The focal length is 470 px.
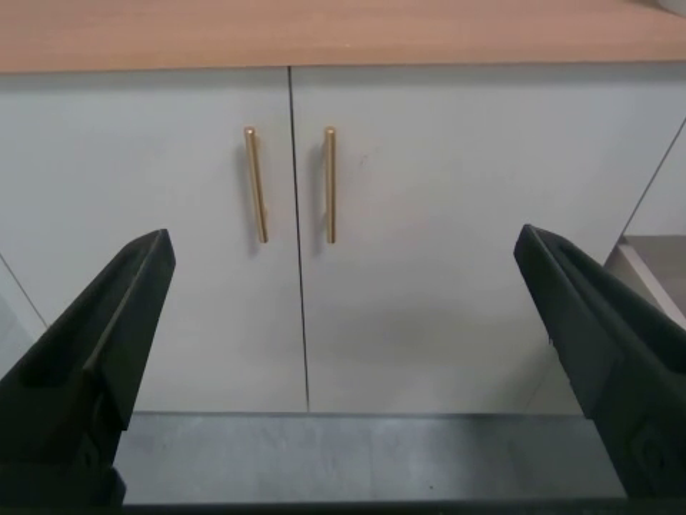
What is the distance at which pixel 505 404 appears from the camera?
892 mm

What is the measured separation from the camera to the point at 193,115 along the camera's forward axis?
1.496 feet

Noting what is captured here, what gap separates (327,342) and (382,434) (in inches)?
14.98

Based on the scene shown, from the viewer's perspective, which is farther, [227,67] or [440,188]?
[440,188]

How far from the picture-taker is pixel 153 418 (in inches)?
39.82

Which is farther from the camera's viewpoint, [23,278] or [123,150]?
[23,278]

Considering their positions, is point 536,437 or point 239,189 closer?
point 239,189

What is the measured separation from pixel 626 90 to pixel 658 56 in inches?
1.45

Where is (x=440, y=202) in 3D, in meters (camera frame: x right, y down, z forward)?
(0.112, -0.064, 0.549)

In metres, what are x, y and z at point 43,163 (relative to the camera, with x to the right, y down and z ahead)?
(-0.334, -0.104, 0.489)

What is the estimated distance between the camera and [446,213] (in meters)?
0.562

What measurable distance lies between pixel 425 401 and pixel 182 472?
51.9 cm

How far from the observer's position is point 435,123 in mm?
478

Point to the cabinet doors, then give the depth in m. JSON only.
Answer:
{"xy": [286, 215], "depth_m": 0.553}

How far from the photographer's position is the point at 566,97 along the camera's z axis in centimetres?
46.5

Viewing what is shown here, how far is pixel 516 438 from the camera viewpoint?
3.298ft

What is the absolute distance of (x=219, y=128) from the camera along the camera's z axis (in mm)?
467

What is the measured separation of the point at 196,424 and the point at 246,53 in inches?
33.52
